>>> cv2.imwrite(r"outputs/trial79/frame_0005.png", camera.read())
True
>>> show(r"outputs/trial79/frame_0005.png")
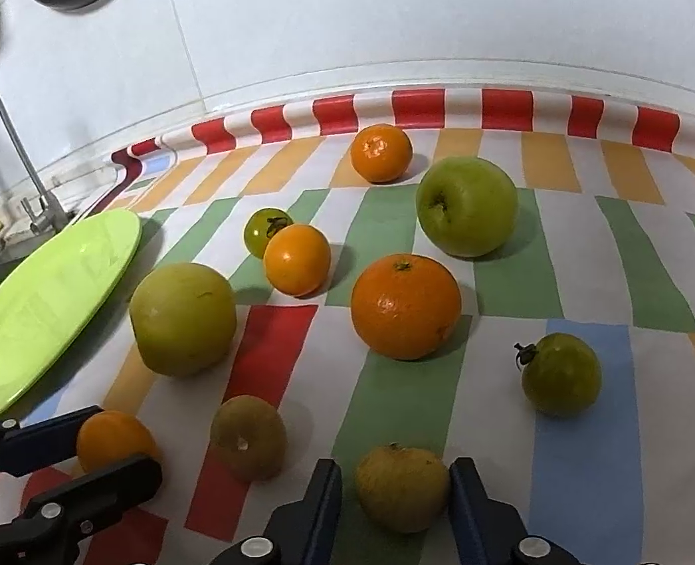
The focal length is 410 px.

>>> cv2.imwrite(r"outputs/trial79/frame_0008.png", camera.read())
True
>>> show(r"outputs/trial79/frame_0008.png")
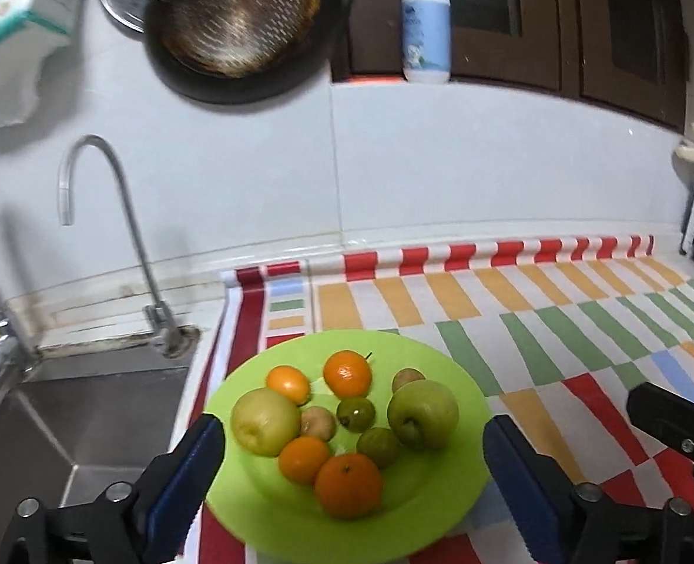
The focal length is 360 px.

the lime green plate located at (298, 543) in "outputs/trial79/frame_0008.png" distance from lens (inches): 7
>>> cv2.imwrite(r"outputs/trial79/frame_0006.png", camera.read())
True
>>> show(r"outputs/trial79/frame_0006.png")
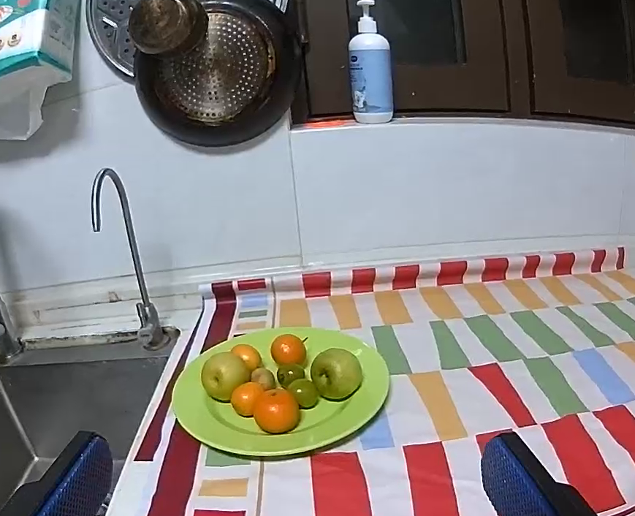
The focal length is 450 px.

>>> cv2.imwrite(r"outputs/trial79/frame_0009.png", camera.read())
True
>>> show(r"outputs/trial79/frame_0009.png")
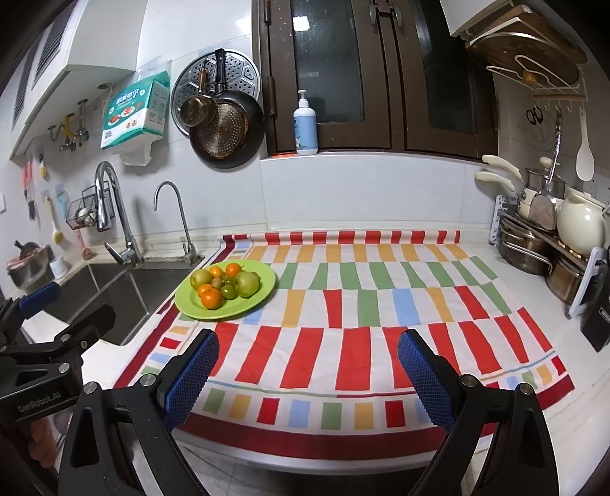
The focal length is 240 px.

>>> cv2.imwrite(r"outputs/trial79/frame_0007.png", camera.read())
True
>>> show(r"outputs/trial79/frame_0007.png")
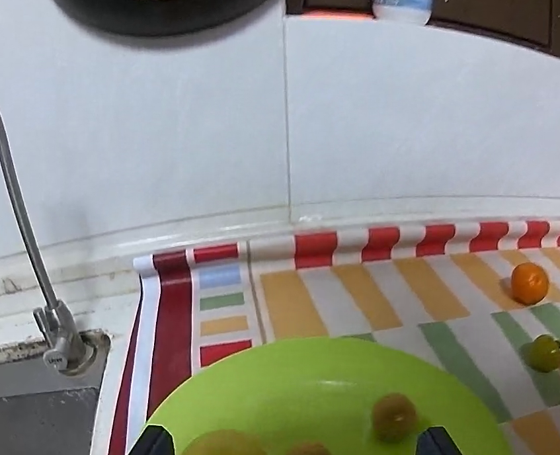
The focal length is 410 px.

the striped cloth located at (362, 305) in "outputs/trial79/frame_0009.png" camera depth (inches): 16
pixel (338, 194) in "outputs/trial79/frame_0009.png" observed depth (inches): 24
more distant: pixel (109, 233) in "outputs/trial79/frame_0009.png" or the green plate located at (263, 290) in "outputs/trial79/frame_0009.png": pixel (109, 233) in "outputs/trial79/frame_0009.png"
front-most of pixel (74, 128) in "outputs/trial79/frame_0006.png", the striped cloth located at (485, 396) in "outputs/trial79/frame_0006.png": striped cloth located at (485, 396) in "outputs/trial79/frame_0006.png"
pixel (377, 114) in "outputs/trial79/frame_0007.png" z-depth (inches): 15
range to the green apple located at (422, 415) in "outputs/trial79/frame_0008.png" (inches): 9
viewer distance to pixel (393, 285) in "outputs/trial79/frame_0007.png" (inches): 15
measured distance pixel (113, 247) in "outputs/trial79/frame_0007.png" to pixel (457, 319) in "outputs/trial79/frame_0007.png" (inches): 13
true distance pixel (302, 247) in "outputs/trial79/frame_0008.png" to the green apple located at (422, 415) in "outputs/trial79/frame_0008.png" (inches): 12
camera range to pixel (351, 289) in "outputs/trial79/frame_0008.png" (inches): 18
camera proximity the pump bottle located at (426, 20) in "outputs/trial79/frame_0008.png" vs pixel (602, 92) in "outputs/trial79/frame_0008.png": pump bottle located at (426, 20) in "outputs/trial79/frame_0008.png"
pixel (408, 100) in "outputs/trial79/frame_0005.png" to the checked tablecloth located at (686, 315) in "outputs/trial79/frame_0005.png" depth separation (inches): 7
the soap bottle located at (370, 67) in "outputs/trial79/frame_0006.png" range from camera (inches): 24
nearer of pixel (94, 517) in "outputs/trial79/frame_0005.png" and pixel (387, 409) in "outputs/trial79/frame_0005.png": pixel (94, 517) in "outputs/trial79/frame_0005.png"
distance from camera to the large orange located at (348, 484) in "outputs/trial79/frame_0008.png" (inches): 7
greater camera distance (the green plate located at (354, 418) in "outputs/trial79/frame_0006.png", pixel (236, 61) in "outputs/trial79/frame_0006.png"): pixel (236, 61) in "outputs/trial79/frame_0006.png"
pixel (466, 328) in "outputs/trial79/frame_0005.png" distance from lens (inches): 6
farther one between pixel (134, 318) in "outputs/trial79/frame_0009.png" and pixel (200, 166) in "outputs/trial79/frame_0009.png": pixel (200, 166) in "outputs/trial79/frame_0009.png"
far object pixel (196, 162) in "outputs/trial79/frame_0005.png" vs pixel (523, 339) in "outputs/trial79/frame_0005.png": pixel (196, 162) in "outputs/trial79/frame_0005.png"
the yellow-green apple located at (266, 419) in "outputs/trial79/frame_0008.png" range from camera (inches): 9
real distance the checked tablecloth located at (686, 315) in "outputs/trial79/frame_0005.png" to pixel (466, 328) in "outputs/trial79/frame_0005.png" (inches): 4
